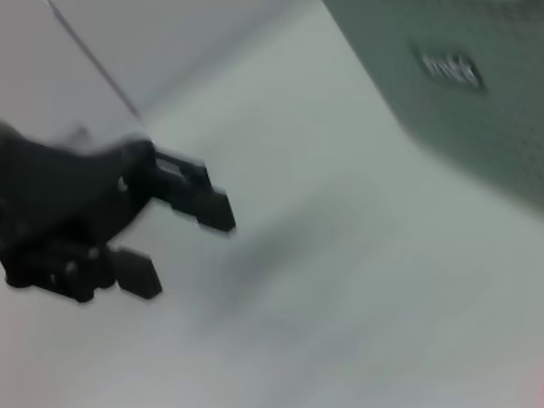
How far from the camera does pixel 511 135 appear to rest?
1.326ft

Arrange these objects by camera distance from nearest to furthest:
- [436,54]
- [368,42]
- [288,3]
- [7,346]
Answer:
1. [436,54]
2. [368,42]
3. [7,346]
4. [288,3]

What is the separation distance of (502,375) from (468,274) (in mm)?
70

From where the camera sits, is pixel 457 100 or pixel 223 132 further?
pixel 223 132

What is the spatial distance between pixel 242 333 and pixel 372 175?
131 mm

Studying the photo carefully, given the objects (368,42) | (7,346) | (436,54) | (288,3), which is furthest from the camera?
(288,3)

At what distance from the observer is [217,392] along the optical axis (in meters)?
0.49

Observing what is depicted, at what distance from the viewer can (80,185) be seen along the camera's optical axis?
1.390 feet

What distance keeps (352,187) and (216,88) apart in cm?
27.6

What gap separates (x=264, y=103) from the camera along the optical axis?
722mm

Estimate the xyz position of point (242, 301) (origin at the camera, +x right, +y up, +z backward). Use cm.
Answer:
(-1.8, -5.9, -53.5)

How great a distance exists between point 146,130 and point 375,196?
33.3 centimetres

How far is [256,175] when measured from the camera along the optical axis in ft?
2.10

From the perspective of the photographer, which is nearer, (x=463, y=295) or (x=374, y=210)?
(x=463, y=295)

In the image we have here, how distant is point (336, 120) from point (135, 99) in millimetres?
314

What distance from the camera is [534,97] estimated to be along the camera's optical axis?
14.08 inches

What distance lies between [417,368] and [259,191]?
9.10 inches

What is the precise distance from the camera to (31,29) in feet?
2.73

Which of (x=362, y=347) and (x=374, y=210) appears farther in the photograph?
(x=374, y=210)

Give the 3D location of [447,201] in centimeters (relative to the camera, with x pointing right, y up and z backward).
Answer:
(10.0, 0.1, -49.4)

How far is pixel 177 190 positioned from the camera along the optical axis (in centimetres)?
44.1

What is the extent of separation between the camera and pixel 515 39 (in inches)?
13.18

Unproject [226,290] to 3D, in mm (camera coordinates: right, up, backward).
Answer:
(-28, -54, -554)
